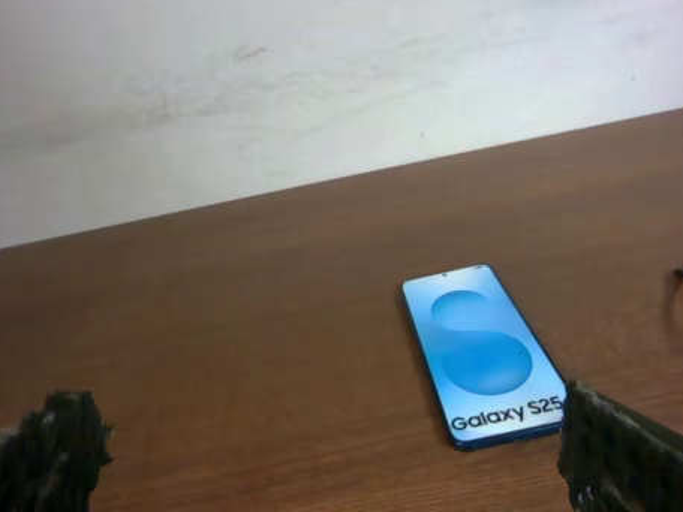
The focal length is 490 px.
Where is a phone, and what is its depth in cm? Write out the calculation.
Location: (499, 382)
Opposite edges: (430, 372), (537, 338)
Span in the image = sqrt((537 - 430)**2 + (372 - 338)**2) = 112 px
Physical span ~ 7.4 cm
Distance = focal length * physical span / span in the image = 490 * 7.4 / 112 = 32.4 cm
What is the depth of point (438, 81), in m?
0.581
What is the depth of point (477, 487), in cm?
25.1
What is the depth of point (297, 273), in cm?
46.0
